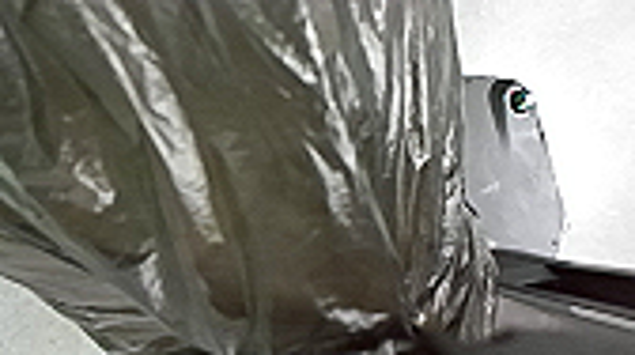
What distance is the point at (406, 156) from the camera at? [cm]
13.9
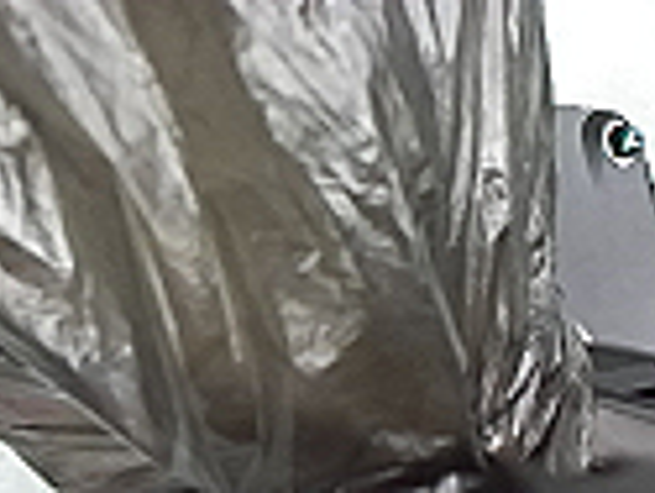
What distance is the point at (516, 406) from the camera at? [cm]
13.8
